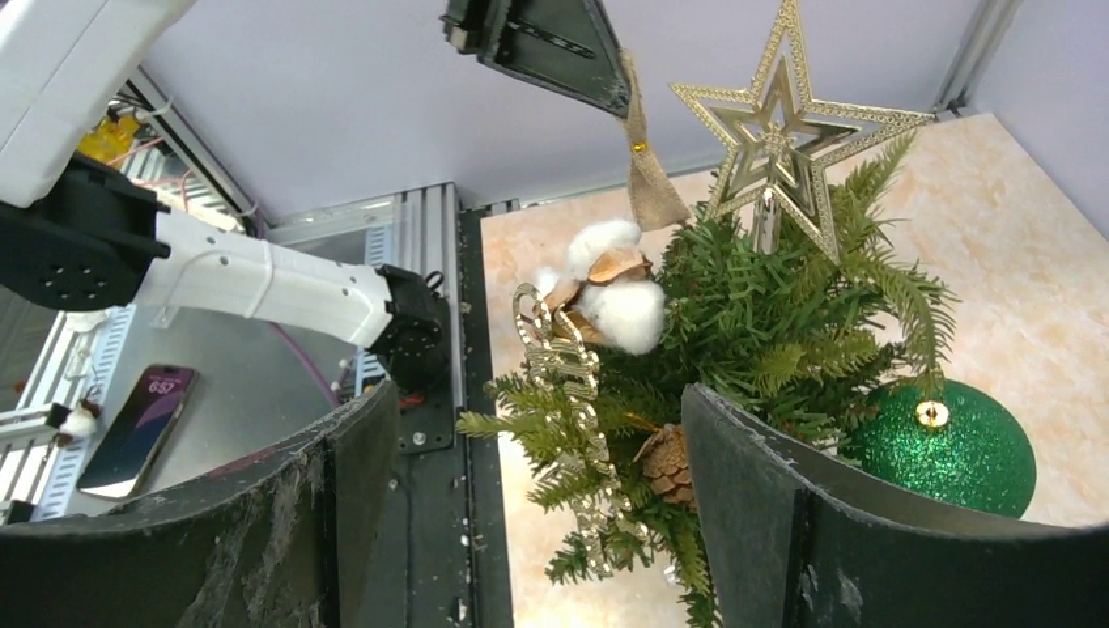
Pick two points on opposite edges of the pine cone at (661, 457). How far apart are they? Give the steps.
Real size ≈ 3.0 cm
Edge pixels: (657, 431), (670, 502)
Size in pixels = √((670 − 657)² + (502 − 431)²) = 72 px
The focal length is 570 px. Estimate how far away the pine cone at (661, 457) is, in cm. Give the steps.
Distance = focal length × real size / size in pixels = 570 × 3.0 / 72 = 23.8 cm
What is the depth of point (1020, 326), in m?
0.585
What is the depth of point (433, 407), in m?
0.630
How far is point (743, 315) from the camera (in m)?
0.246
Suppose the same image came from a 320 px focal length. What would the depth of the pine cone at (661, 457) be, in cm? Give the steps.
Distance = focal length × real size / size in pixels = 320 × 3.0 / 72 = 13.3 cm
